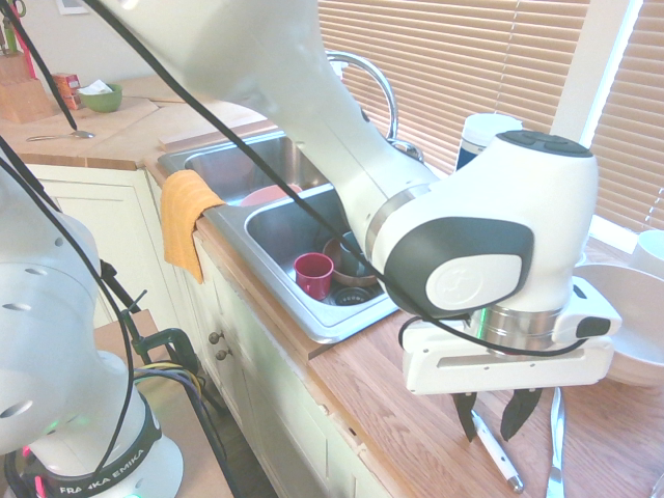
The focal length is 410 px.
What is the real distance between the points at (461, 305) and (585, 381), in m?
0.212
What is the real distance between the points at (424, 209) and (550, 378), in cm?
24.4
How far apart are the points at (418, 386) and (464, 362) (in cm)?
5.1
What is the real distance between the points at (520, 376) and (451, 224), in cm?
21.6
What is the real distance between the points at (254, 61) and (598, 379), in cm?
42.1
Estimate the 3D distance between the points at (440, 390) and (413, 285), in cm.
18.0
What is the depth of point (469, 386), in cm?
40.7
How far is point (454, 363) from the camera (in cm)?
39.5
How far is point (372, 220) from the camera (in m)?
0.324
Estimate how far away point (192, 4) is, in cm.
17.9
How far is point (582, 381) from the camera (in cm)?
40.4
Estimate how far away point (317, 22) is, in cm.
23.5
